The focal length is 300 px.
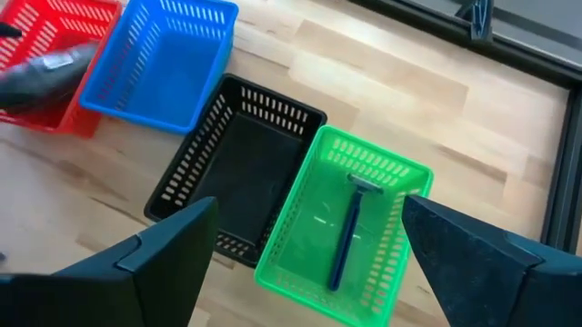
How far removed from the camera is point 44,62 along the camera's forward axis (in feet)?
0.971

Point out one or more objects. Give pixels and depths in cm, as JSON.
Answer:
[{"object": "blue razor", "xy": [350, 226], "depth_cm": 30.6}, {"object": "green basket", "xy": [399, 182], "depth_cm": 30.2}]

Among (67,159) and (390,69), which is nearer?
(67,159)

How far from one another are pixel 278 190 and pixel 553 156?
322 millimetres

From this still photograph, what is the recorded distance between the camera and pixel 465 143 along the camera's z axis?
34.2 cm

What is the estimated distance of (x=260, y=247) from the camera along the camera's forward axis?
28.8 centimetres

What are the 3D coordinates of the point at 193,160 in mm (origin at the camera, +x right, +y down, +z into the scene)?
(-94, -2, 288)

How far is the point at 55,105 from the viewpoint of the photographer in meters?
0.316

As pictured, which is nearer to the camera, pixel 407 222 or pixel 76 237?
pixel 407 222

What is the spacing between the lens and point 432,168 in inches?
13.08

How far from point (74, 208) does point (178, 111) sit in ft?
0.482

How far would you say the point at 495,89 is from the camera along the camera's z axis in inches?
14.32

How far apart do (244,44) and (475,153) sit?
0.997 feet

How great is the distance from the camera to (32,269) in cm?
28.5

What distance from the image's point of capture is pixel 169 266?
0.232 ft

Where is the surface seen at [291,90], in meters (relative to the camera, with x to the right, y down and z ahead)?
(0.002, -0.086, 0.352)

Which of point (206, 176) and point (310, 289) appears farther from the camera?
point (206, 176)

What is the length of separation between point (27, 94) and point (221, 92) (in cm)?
19.1
